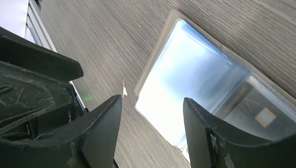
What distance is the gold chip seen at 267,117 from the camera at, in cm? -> 13.3 centimeters
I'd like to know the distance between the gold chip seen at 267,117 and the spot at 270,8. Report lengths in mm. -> 73 millimeters
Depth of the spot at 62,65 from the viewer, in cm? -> 15.9 centimeters
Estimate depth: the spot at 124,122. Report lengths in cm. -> 26.0 centimeters
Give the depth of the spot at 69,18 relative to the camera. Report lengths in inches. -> 13.3 inches
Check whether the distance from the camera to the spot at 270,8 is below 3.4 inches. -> no
